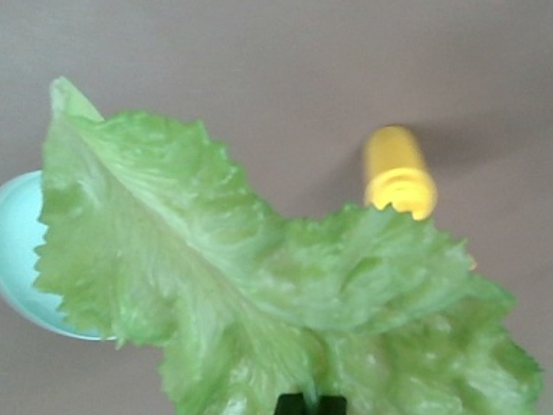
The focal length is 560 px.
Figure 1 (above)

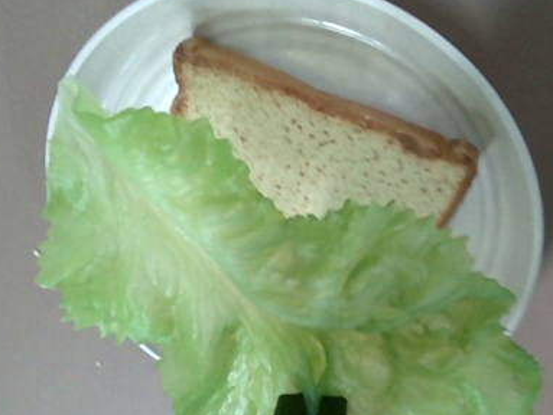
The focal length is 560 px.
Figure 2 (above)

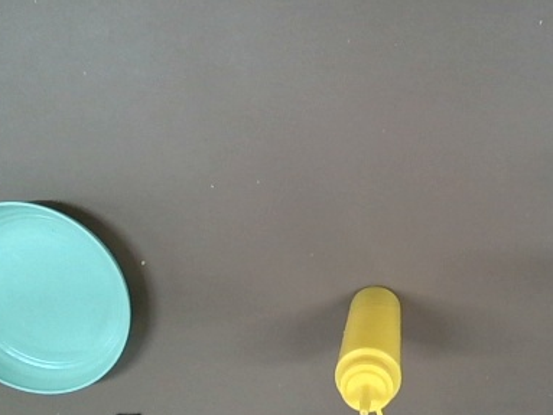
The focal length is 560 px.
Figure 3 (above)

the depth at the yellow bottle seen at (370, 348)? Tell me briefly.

I'd estimate 39.5 cm.

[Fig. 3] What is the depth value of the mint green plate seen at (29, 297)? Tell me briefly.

59.3 cm, roughly.

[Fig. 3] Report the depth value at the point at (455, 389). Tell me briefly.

52.5 cm from the camera.

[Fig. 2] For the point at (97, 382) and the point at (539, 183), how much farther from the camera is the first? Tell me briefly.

Approximately 14.3 cm.

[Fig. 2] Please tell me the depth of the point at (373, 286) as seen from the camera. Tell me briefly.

Maybe 15.0 cm.

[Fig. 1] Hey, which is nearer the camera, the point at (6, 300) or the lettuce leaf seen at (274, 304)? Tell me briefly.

The nearer one is the lettuce leaf seen at (274, 304).

